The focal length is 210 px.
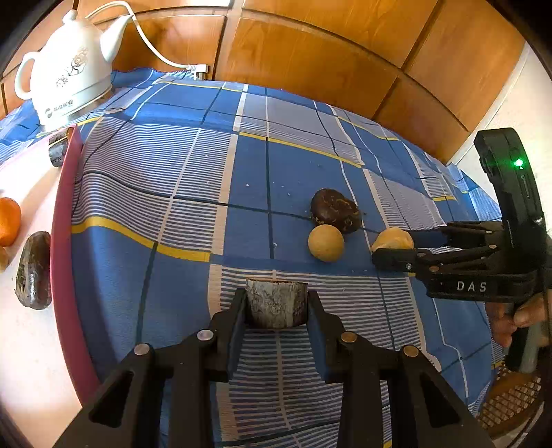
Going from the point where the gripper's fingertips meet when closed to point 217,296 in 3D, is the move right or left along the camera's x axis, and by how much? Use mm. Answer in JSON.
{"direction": "left", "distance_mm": 32}

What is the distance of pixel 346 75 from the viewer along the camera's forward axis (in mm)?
330

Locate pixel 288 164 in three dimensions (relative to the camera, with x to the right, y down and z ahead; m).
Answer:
(0.015, -0.078, 0.209)

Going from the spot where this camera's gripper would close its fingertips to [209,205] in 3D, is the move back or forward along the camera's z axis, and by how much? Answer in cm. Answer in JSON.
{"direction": "forward", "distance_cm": 2.0}

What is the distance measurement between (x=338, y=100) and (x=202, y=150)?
1.224 ft

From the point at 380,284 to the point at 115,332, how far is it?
0.187 metres

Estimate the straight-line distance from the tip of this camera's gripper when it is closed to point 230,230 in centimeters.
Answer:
5.4

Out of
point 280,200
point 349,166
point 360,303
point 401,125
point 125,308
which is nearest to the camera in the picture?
point 125,308

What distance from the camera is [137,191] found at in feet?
0.441

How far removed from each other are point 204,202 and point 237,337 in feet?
0.340

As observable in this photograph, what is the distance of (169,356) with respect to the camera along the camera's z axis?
0.066 m

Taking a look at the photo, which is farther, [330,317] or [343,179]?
[343,179]

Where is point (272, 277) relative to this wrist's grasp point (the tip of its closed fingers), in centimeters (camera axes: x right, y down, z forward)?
(-0.1, -1.1, 0.5)

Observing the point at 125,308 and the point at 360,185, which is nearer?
the point at 125,308

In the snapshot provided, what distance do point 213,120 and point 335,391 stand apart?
28.4 cm

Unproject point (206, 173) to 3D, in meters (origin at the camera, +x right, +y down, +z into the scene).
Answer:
(-0.058, -0.058, 0.168)

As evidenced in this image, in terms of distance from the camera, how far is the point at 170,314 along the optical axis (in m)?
0.100

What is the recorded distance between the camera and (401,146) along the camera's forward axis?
13.96 inches

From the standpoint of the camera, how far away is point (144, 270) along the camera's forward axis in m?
0.104

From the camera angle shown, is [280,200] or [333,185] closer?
[280,200]

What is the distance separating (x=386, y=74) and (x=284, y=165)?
397mm

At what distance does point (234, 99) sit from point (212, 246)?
10.05 inches

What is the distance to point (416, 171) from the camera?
32.7 centimetres

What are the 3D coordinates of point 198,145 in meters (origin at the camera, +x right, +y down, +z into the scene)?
(-0.075, -0.095, 0.186)

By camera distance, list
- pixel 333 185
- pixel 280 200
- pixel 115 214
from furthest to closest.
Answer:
pixel 333 185 → pixel 280 200 → pixel 115 214

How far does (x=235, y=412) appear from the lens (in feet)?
0.267

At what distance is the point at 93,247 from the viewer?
87mm
